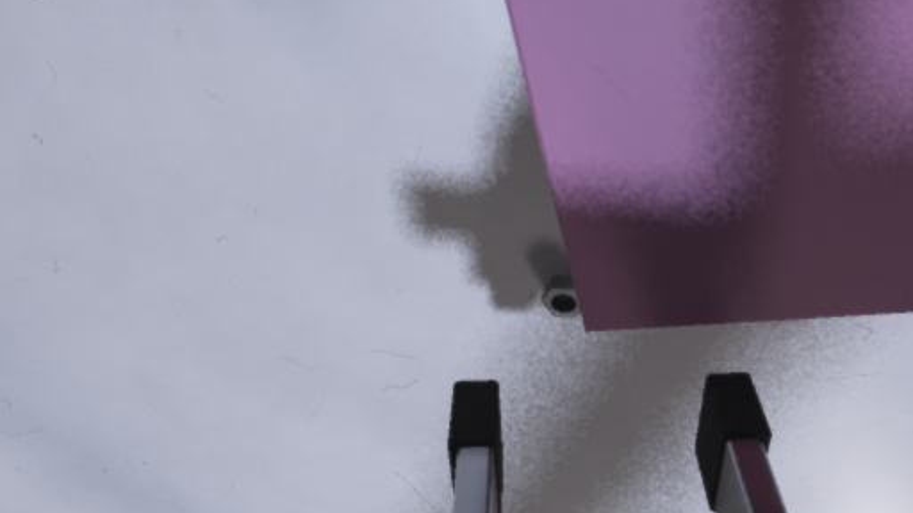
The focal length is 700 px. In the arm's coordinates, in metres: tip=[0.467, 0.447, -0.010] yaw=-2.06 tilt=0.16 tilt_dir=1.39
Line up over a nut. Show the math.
Nut: pixel (560, 303)
Going straight down, the gripper lands at: (607, 304)
Gap right in the picture ≈ -0.011 m
Gap up in the picture ≈ 0.001 m
Picture right, in the arm's axes = (cos(yaw), sin(yaw)) = (cos(-2.06), sin(-2.06)) = (-0.470, -0.883)
Picture up, in the arm's axes = (-sin(yaw), cos(yaw)) = (0.883, -0.470)
Move = gap right × picture right + gap up × picture up = -0.011 × (-0.470, -0.883) + 0.001 × (0.883, -0.470) = (0.006, 0.009) m
New position = tip + move = (0.467, 0.447) + (0.006, 0.009) = (0.473, 0.456) m
Distance to move = √(0.006² + 0.009²) = 0.011 m
Lined up already (within 0.02 m)? 0.011 < 0.02, so yes
